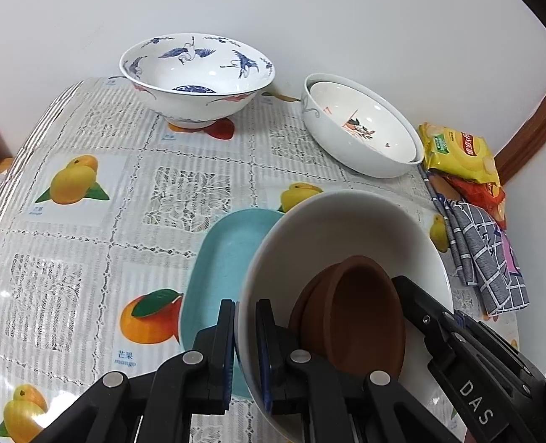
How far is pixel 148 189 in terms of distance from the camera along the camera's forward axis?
0.748 feet

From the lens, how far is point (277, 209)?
10.05 inches

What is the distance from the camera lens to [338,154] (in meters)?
0.30

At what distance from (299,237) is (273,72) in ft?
0.76

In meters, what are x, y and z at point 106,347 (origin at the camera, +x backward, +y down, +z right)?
(-0.148, 0.094, -0.124)

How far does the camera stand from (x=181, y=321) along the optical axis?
0.14 m

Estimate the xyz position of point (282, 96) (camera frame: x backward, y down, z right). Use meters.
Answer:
(-0.390, -0.205, 0.019)

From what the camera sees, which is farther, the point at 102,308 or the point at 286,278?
the point at 102,308

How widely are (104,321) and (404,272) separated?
21.5 cm

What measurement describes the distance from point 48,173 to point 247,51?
0.944ft

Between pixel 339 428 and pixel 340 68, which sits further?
pixel 340 68

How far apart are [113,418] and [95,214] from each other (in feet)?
0.68

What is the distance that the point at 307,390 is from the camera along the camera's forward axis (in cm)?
6.3

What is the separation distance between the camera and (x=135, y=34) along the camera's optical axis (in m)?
0.27

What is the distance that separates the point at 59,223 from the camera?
0.588 feet

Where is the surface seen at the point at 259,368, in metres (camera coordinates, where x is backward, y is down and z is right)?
(-0.082, 0.052, -0.004)

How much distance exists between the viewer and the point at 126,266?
0.18 meters

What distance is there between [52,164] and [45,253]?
11.2cm

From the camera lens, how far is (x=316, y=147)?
34.5 centimetres

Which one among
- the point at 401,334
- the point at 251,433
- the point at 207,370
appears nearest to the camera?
the point at 207,370

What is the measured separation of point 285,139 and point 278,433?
326 mm

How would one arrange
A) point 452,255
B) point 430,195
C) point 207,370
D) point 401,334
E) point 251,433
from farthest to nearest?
point 430,195 → point 452,255 → point 251,433 → point 401,334 → point 207,370
